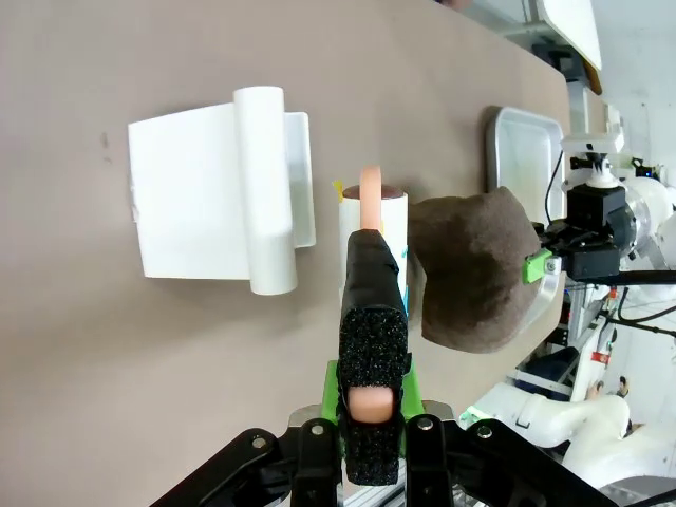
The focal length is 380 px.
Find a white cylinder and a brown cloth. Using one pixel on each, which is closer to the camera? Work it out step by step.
White cylinder: pixel (259, 105), depth ≈ 17.6 cm
Brown cloth: pixel (472, 243), depth ≈ 32.3 cm
Comparison: 17.6 < 32.3
Answer: white cylinder
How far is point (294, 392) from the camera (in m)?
0.337
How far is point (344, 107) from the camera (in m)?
0.325
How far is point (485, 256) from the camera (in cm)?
32.2
